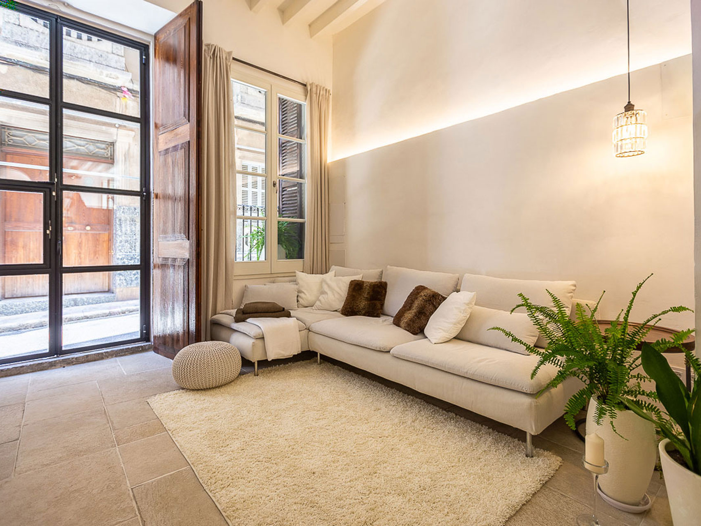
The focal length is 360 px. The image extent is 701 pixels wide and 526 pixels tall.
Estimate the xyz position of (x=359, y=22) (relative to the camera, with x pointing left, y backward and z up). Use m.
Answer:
(-0.10, -4.52, 3.04)

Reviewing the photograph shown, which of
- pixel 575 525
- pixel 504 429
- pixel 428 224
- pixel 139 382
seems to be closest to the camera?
pixel 575 525

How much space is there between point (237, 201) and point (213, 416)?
2.50 m

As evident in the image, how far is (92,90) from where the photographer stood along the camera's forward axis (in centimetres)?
362

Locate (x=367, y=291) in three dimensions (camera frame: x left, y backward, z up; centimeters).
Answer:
(-17, -365, -30)

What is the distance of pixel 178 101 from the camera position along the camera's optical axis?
3469 mm

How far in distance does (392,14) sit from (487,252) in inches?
117

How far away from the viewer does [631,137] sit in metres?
2.31

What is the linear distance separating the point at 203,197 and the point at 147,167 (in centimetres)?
96

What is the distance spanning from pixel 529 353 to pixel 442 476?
1035mm

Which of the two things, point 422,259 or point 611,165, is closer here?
point 611,165

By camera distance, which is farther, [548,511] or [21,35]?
[21,35]

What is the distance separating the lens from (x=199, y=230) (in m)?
3.33

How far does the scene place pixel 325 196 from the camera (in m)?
4.77

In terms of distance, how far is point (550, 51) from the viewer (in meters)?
2.91

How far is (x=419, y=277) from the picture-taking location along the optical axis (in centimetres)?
342

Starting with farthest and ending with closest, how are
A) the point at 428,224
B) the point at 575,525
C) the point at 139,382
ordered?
the point at 428,224 > the point at 139,382 > the point at 575,525

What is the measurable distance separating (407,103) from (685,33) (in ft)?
7.35

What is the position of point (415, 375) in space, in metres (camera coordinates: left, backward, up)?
(-0.45, -2.49, -0.78)

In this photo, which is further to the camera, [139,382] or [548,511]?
[139,382]

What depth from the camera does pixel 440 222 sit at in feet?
11.8

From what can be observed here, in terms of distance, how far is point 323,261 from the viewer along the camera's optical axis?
4.78 meters

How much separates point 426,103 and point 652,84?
1888 mm
